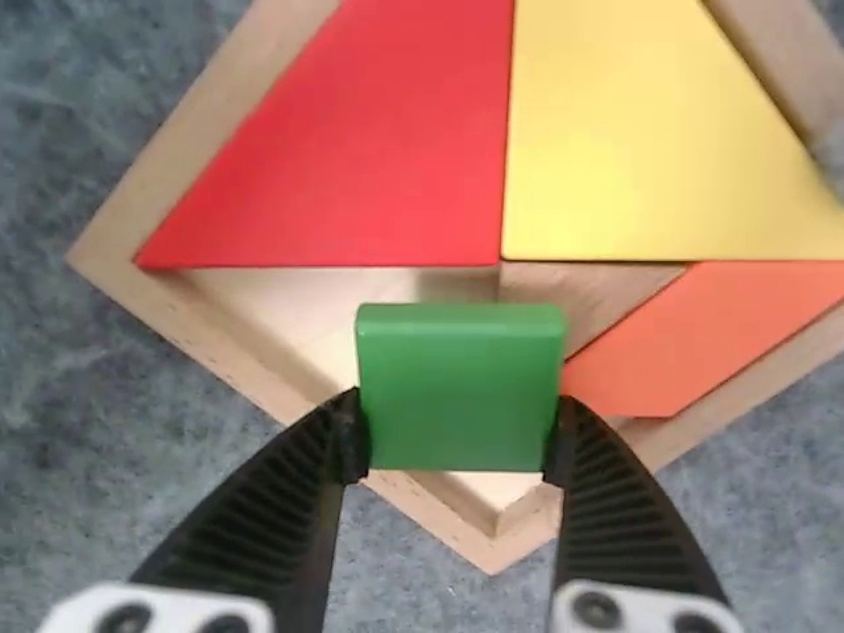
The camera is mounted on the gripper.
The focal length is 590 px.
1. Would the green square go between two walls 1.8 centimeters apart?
No.
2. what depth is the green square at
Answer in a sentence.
Looking through the camera, the green square is about 10.4 centimeters away.
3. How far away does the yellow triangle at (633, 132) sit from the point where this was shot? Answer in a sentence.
The camera sees the yellow triangle at (633, 132) at a depth of 9.8 centimeters.
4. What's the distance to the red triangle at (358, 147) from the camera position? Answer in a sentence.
The depth at the red triangle at (358, 147) is 9.9 centimeters.
